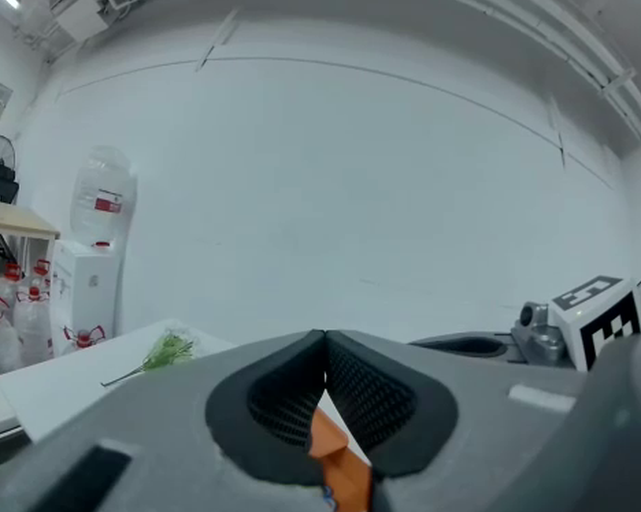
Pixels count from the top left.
Between the spot at pixel (412, 81) and the spot at pixel (159, 348), what's closest to the camera? Answer in a sentence. The spot at pixel (159, 348) sits closer.
The spot at pixel (239, 289) is how far from the camera? I need it in centimeters. Answer in a sentence. The camera is 87.9 cm from the spot at pixel (239, 289).
How far is the spot at pixel (159, 348) away from the spot at pixel (321, 185)? I need it in centimeters. Tell me briefly. Approximately 80.0 cm.
Please compute the straight-line distance between the spot at pixel (239, 289) and the spot at pixel (389, 274). I need it in centimeters. Tell me briefly. 64.9 cm or so.
Any idea how far the spot at pixel (436, 229) is from the spot at pixel (412, 81)? I need it in centimeters. Tell me briefly. ~82.0 cm
What distance is the spot at pixel (436, 229) from the camera at? I need it in centimeters. Answer in a sentence. It's roughly 83.1 cm from the lens.
What distance is the spot at pixel (412, 163) from the camera at? I need it in centimeters. Tell me briefly. Somewhere near 83.3 cm.
